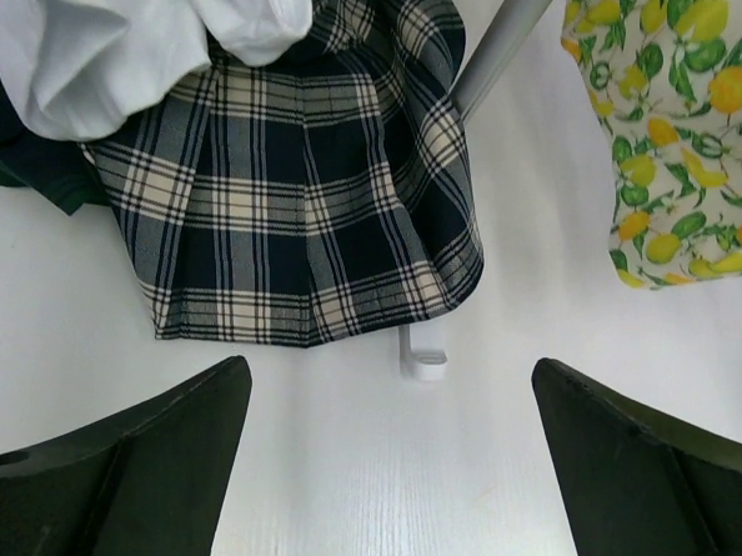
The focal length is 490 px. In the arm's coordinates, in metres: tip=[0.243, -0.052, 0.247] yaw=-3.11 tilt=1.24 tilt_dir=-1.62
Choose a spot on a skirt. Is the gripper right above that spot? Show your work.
Skirt: pixel (700, 136)
Where the gripper would land: (319, 438)
Error right in the picture ≈ 0.180 m
Error up in the picture ≈ 0.150 m
Picture right, in the arm's axes = (cos(yaw), sin(yaw)) = (cos(-3.11), sin(-3.11)) = (-1.000, -0.032)
Picture up, in the arm's axes = (-sin(yaw), cos(yaw)) = (0.032, -1.000)
Move = error right × picture right + error up × picture up = 0.180 × (-1.000, -0.032) + 0.150 × (0.032, -1.000) = (-0.175, -0.156) m
Target = tip + move = (0.243, -0.052) + (-0.175, -0.156) = (0.068, -0.208) m
Distance to move = √((-0.175)² + (-0.156)²) = 0.234 m
Lined up (within 0.02 m)? 0.234 ≥ 0.02, so no
